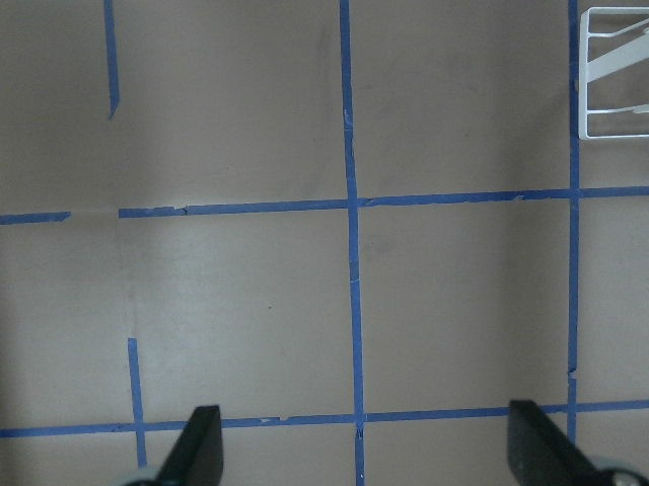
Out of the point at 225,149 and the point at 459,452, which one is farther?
the point at 459,452

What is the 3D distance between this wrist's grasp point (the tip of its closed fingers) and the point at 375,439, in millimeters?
407

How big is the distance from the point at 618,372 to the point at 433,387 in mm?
207

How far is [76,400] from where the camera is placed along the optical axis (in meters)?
0.524

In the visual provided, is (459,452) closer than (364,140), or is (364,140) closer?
(364,140)

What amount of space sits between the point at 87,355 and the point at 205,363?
13.0 cm

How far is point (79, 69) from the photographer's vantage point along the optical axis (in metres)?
0.489

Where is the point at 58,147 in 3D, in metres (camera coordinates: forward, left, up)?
(0.497, 0.283, 0.101)

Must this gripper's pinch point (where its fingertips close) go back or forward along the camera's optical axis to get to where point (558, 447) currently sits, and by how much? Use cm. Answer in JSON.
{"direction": "back", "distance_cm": 4.4}

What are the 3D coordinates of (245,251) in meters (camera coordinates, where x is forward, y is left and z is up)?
(0.509, 0.087, -0.009)

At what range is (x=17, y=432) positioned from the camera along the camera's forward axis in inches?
20.79

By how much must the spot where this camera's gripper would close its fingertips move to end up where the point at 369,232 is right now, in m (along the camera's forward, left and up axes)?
(0.347, -0.035, 0.069)

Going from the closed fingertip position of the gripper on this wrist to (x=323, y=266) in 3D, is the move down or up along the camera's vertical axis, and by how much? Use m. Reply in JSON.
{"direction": "up", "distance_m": 0.032}

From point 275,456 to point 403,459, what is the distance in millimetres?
144

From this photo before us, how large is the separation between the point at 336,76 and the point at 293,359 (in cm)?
30.8

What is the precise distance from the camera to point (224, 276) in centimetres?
51.1

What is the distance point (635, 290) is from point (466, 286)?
185 mm

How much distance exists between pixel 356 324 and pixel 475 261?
14.6 centimetres

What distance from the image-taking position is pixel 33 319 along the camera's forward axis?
1.690 ft

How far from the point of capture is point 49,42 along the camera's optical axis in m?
0.486

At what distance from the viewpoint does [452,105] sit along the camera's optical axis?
1.622 ft

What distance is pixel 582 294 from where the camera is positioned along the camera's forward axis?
0.515 m

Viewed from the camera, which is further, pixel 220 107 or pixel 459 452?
pixel 459 452

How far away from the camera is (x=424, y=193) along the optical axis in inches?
19.82

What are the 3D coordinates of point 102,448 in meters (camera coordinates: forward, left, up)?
(0.530, 0.252, -0.232)
